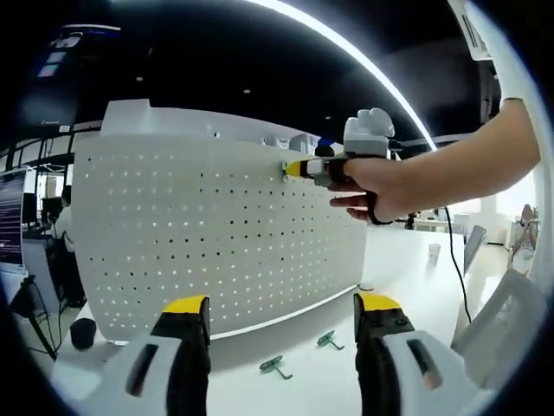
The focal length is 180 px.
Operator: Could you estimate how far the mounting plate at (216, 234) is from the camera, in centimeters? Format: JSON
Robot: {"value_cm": 28.7}
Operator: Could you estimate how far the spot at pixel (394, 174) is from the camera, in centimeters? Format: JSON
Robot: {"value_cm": 16.9}
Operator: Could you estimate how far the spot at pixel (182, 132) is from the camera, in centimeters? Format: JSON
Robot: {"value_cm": 227.6}
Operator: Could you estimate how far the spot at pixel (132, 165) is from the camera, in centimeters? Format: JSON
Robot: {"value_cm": 20.4}
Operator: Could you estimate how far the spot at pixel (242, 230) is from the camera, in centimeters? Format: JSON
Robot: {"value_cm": 31.2}
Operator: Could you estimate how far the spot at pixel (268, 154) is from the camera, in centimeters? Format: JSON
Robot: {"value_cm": 33.2}
